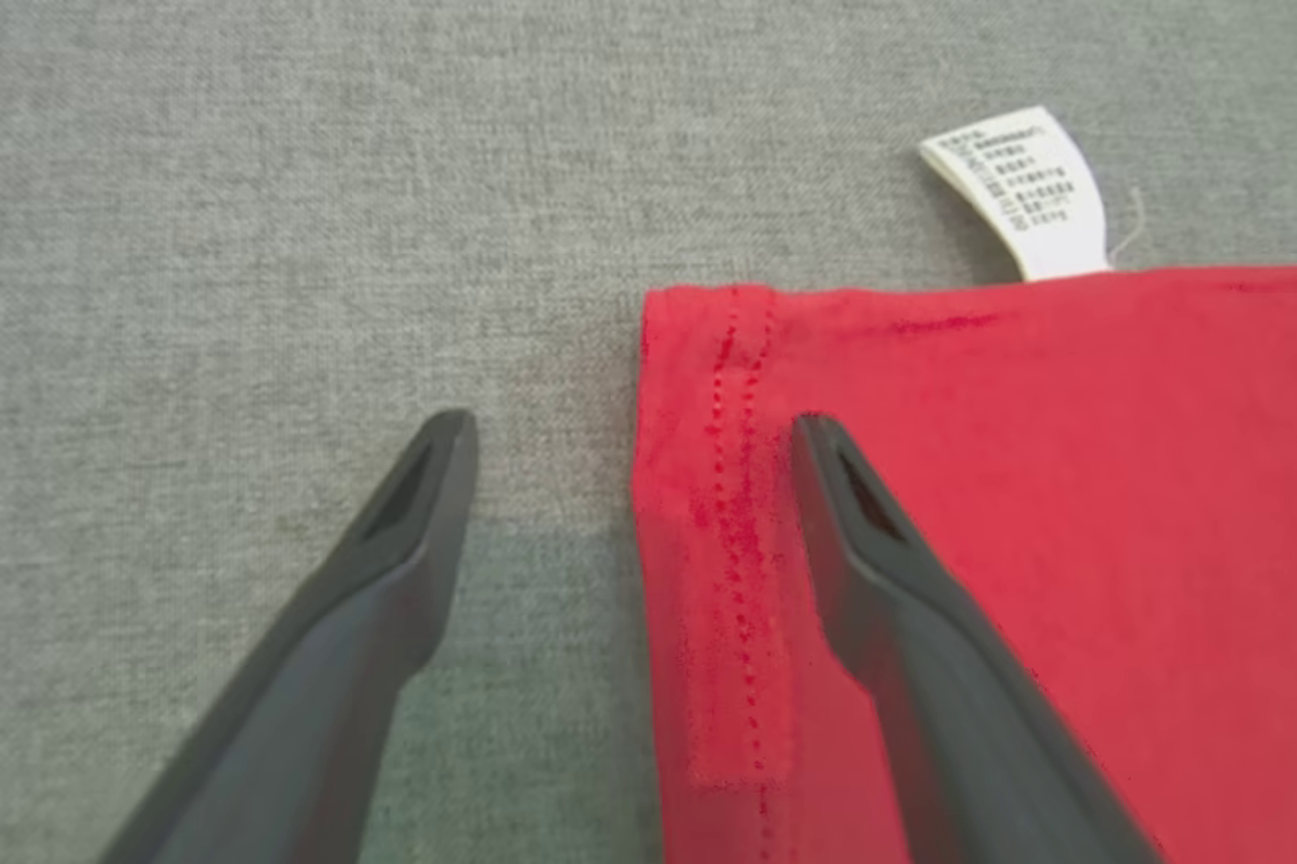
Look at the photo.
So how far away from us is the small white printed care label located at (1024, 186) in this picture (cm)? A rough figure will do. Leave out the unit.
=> 13
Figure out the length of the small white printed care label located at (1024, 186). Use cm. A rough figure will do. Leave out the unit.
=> 3
